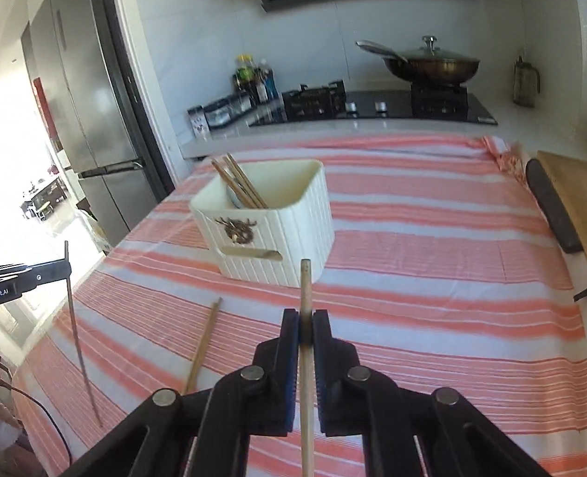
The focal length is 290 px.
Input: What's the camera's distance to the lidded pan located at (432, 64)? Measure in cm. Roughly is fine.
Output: Depth: 61 centimeters.
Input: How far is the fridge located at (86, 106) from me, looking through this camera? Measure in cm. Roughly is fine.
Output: Close to 91 centimeters.
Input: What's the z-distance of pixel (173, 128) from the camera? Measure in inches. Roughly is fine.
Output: I'd estimate 35 inches.
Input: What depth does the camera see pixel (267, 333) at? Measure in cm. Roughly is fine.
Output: About 33 centimeters from the camera.
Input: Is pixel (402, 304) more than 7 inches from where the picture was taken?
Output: Yes.
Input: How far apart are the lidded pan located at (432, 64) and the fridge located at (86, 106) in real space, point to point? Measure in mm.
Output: 1336 millimeters or so.
